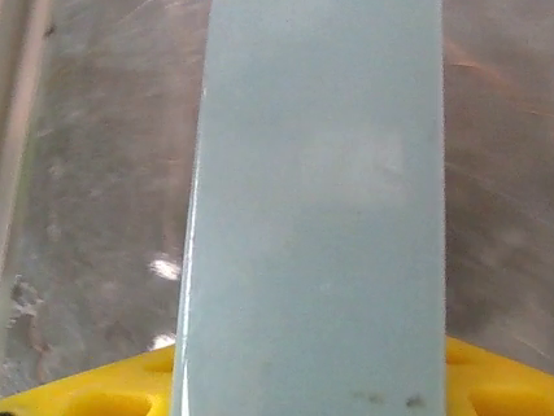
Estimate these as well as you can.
depth of the spot at (x=314, y=138)
Answer:
The spot at (x=314, y=138) appears at a camera distance of 6.6cm.
So which is further, the spot at (x=231, y=180) or the spot at (x=72, y=11)?
Answer:
When the spot at (x=231, y=180) and the spot at (x=72, y=11) are compared by camera distance, the farther is the spot at (x=72, y=11).
So how far away from us is the spot at (x=108, y=180) in this picture?
Answer:
The picture puts the spot at (x=108, y=180) at a depth of 17.1cm.
Which sits in front relative to the camera, the spot at (x=4, y=25) or the spot at (x=548, y=156)?
Answer:
In the comparison between the spot at (x=4, y=25) and the spot at (x=548, y=156), the closer to the camera is the spot at (x=548, y=156).
What distance is the spot at (x=291, y=96) from the camera at?
Answer:
The camera is separated from the spot at (x=291, y=96) by 6.7cm.
So how far is the spot at (x=231, y=180) from the spot at (x=291, y=96)?
Answer:
The vector from the spot at (x=231, y=180) to the spot at (x=291, y=96) has a length of 1.4cm.
